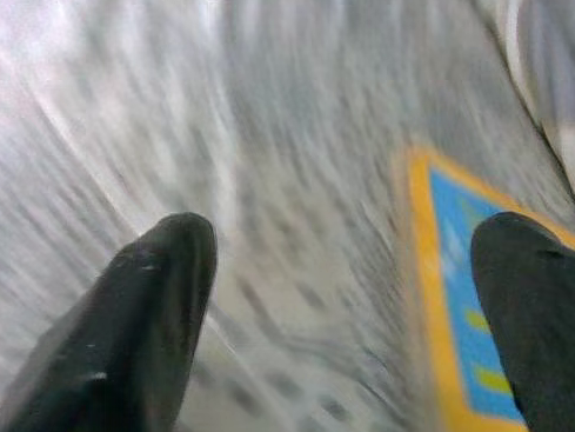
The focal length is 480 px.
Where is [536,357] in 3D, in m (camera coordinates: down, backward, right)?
(0.022, -0.074, 0.040)

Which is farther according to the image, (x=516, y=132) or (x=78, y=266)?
(x=516, y=132)

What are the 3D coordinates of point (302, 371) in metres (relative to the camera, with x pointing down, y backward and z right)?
(0.050, -0.156, 0.005)

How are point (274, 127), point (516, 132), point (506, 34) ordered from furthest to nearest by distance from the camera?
point (506, 34) → point (516, 132) → point (274, 127)

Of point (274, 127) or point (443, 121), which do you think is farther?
point (443, 121)

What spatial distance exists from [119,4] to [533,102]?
33.0 centimetres

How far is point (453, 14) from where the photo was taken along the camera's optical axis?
41.1 cm

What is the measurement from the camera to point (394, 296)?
19.1 centimetres

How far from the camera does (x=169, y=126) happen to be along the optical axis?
0.189 metres

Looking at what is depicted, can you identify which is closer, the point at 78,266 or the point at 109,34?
the point at 78,266

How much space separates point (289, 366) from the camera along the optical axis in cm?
15.5

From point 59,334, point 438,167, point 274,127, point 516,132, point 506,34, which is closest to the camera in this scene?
point 59,334

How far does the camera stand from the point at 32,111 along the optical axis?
0.165m

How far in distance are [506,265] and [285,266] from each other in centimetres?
10.0

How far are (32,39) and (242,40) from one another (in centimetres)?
9.7

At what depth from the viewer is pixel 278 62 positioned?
9.71 inches

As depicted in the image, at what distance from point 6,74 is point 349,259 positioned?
5.52 inches

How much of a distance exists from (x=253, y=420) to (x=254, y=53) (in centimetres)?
17.4

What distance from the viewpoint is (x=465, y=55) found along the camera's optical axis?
37.0 cm

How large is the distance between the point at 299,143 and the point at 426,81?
14.1 centimetres

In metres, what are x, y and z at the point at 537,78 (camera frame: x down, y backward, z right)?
(-0.125, -0.420, 0.227)

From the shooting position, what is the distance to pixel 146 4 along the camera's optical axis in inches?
8.92

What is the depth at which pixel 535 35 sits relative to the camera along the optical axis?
43.9cm
